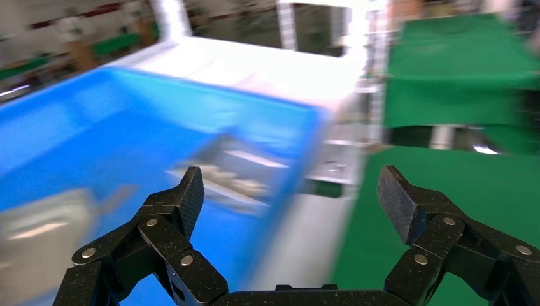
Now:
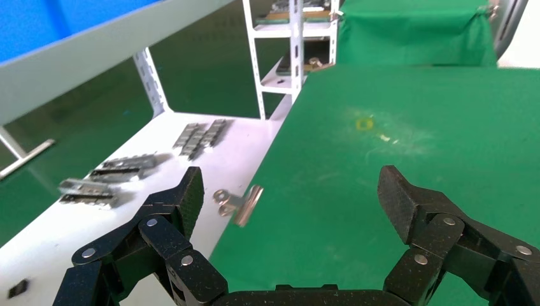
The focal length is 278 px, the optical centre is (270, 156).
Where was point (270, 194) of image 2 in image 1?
out of view
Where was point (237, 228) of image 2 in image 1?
out of view
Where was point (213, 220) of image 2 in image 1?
out of view
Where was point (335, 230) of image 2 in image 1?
out of view
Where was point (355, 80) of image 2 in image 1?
[417, 168]
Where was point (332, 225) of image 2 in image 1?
out of view
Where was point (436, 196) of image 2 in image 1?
on the gripper
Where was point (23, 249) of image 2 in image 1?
out of view
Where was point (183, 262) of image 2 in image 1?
on the gripper
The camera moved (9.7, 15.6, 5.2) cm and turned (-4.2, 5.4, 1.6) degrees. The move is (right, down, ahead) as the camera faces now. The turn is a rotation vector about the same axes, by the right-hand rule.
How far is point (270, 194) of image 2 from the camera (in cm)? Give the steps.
Match in image 1: out of view, so can't triangulate
Estimated depth ≈ 42.4 cm
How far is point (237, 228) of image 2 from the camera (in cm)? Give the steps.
Match in image 1: out of view, so can't triangulate
Estimated depth ≈ 37.8 cm
